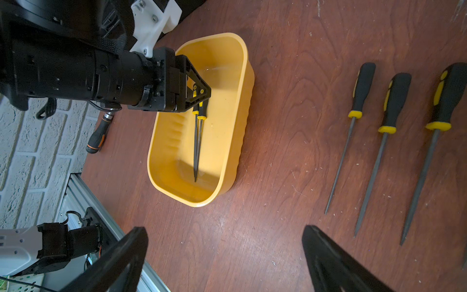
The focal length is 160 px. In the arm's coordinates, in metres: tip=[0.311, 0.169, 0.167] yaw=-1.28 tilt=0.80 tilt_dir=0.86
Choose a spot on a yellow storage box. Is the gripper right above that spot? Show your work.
Yellow storage box: at (216, 54)
Spot straight below the gripper: (281, 201)
Gap right in the image ≈ -0.091 m
Gap up in the image ≈ 0.229 m
Image right, in the arm's axes = (cos(yaw), sin(yaw)) = (cos(-1.28), sin(-1.28)) = (0.287, -0.958)
Image up, in the arm's axes = (-sin(yaw), cos(yaw)) = (0.958, 0.287)
Move = gap right × image right + gap up × image up = -0.091 × (0.287, -0.958) + 0.229 × (0.958, 0.287) = (0.193, 0.153) m
Target = tip + move = (0.311, 0.169) + (0.193, 0.153) = (0.504, 0.322) m
Distance to move = √(0.193² + 0.153²) = 0.246 m
Lined up (within 0.02 m)? 0.246 ≥ 0.02, so no
